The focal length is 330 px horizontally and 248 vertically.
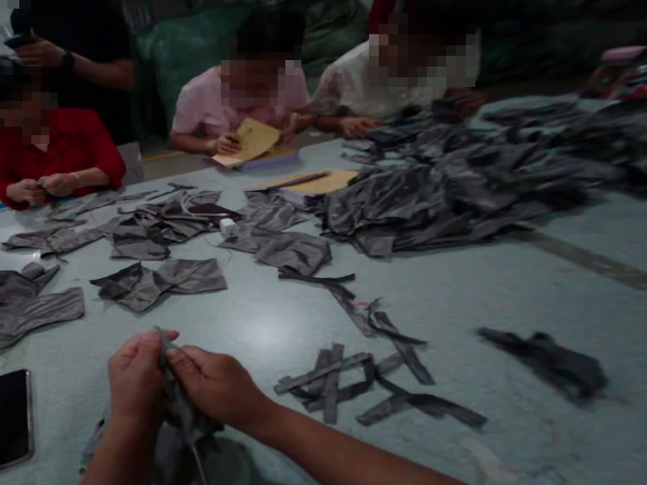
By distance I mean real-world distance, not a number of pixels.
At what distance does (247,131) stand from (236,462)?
1154 millimetres

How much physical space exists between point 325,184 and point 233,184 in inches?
10.75

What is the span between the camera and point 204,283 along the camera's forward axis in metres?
0.59

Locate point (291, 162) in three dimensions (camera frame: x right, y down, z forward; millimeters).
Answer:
(-107, -353, 1215)

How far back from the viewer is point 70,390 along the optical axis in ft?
1.12

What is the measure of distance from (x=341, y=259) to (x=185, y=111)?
3.316 feet

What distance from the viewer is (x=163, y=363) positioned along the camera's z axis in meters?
0.27

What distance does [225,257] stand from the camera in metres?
0.67

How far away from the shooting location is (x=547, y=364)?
501mm

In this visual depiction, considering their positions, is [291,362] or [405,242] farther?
[405,242]

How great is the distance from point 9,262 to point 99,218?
1.013 feet

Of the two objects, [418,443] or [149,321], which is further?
[149,321]

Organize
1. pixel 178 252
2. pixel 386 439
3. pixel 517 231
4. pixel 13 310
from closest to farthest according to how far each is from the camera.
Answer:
1. pixel 386 439
2. pixel 13 310
3. pixel 178 252
4. pixel 517 231

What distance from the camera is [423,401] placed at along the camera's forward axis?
43.4 centimetres

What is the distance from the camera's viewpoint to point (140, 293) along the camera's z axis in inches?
20.73

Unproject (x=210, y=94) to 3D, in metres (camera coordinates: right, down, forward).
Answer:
(-0.377, -0.696, 1.181)

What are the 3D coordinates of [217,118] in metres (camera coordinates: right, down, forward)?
(-0.369, -0.612, 1.242)

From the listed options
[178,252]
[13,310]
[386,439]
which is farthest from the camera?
[178,252]

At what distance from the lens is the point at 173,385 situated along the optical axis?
0.865ft

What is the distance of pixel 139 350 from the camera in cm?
26.3

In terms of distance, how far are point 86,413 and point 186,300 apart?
0.28m

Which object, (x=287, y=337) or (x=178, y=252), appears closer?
(x=287, y=337)

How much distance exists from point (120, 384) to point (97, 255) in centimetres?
54.4
